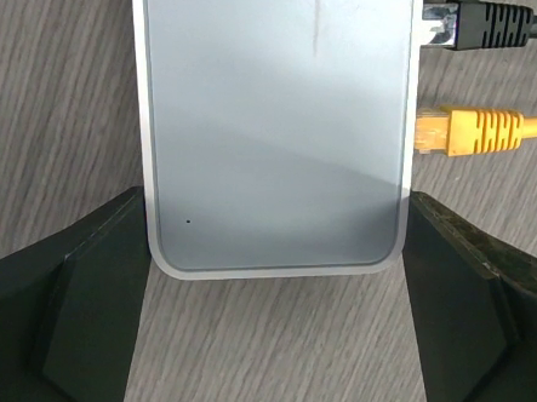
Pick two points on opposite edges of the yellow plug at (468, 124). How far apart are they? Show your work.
Real size ~ 1.2 cm
Endpoints: (467, 154), (470, 108)
Size in pixels = sqrt((470 - 467)**2 + (154 - 108)**2) = 46 px
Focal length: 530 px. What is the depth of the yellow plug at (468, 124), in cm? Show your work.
Distance = focal length * real size / size in pixels = 530 * 1.2 / 46 = 13.8 cm
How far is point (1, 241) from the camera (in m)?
0.150
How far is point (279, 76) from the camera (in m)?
0.125
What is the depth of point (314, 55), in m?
0.124
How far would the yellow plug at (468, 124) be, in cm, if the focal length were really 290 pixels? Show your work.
Distance = focal length * real size / size in pixels = 290 * 1.2 / 46 = 7.6 cm
